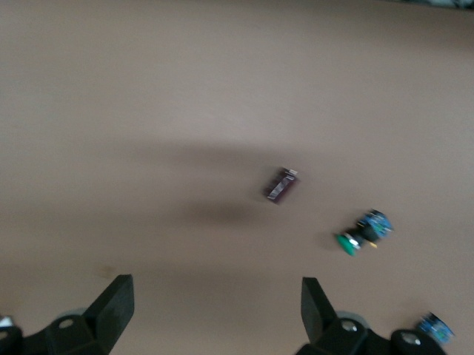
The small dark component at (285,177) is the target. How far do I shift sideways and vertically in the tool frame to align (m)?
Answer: Shift 0.082 metres to the right and 0.030 metres up.
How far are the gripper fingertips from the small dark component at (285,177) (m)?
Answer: Estimated at 0.279 metres.
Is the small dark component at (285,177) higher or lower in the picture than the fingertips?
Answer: In the picture, the small dark component at (285,177) appears higher than the fingertips.
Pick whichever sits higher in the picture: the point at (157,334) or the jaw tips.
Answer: In the picture, the jaw tips appear higher than the point at (157,334).
